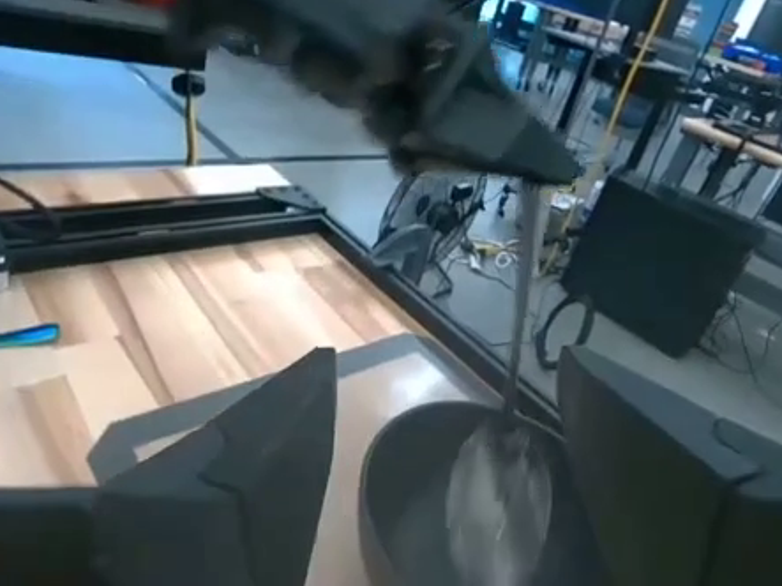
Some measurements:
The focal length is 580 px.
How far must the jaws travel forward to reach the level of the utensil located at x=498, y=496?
18.1 centimeters
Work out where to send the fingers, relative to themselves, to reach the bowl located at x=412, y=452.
0.2 centimeters left, 15.9 centimeters down and 17.8 centimeters forward
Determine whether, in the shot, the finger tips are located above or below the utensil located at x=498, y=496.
Above
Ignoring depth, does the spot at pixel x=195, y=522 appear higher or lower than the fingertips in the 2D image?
Lower
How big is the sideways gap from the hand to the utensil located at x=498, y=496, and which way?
5.1 centimeters right
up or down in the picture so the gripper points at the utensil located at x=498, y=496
Down
